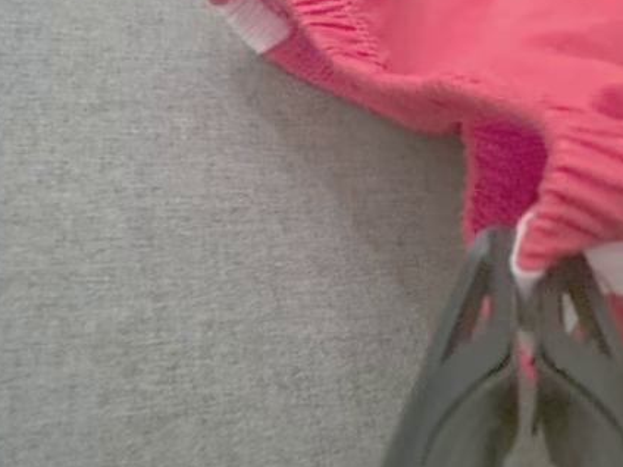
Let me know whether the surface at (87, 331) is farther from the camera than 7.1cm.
yep
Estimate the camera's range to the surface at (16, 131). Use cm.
19.9
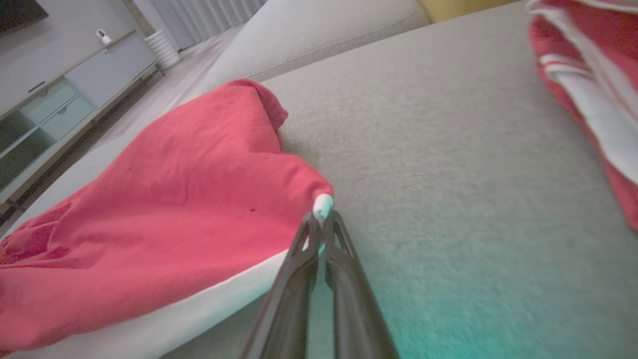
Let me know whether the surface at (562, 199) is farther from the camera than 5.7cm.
yep
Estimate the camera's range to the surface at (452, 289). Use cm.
10.4
